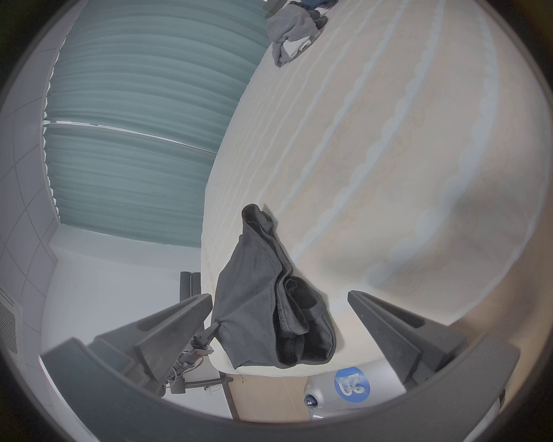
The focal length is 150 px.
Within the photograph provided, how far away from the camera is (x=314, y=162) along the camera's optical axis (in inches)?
7.20

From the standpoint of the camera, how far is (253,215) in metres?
0.25

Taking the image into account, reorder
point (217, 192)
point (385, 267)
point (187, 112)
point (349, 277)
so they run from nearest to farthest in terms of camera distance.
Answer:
point (385, 267), point (349, 277), point (217, 192), point (187, 112)

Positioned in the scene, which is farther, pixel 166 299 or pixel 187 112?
pixel 166 299

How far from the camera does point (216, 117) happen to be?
1.23m

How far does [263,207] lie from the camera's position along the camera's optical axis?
0.28m

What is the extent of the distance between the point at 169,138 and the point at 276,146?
62.41 inches

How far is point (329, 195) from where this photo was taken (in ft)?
0.51

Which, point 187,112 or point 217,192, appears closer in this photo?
point 217,192

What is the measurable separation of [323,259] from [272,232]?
0.10m

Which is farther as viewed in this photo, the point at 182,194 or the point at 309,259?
the point at 182,194

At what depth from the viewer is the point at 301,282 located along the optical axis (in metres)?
0.16

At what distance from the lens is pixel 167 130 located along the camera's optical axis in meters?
1.13

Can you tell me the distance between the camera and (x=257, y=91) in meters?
0.53

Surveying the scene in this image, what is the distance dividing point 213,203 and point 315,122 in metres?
0.71

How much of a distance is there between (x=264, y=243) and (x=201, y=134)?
1.60 m

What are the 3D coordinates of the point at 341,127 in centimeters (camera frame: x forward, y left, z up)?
(15.2, -7.7, 11.3)

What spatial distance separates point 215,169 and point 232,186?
674 millimetres

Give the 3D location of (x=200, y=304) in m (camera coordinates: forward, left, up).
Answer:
(0.075, 0.045, -0.049)

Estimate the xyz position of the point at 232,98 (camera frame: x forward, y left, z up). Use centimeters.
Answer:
(115.7, 41.8, 117.9)

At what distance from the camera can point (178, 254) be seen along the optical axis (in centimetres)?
213.6

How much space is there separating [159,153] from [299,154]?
1756 mm

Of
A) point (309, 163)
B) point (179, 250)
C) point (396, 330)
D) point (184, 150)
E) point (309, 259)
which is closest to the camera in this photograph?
point (396, 330)
